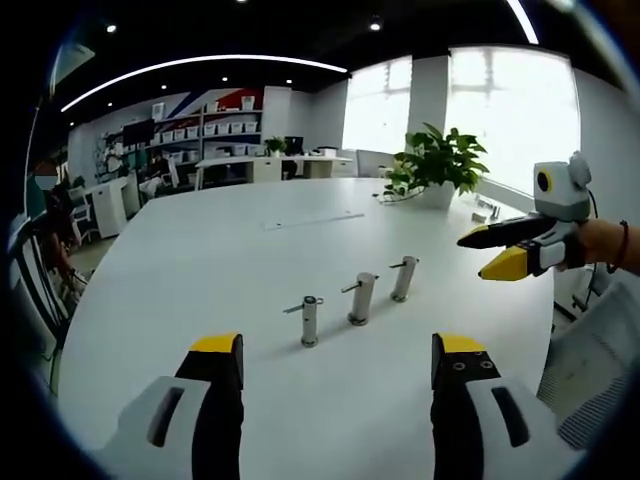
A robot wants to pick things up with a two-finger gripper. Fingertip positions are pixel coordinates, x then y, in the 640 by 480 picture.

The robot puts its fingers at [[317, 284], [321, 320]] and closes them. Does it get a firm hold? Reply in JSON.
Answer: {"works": false, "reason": "misses"}

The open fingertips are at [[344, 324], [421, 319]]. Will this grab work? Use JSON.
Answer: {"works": false, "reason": "misses"}

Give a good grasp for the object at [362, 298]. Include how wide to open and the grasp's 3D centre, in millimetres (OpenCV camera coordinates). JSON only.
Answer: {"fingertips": [[320, 298], [392, 298]], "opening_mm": 84, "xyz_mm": [28, 63, 232]}

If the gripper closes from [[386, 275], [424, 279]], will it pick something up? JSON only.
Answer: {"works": true}

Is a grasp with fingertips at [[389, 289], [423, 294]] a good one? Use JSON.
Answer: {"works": false, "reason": "misses"}

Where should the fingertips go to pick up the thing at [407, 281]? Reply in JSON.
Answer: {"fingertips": [[391, 276], [419, 279]]}

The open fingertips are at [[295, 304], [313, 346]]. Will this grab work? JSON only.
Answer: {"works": true}

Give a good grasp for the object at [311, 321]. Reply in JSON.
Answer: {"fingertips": [[274, 342], [330, 307]]}

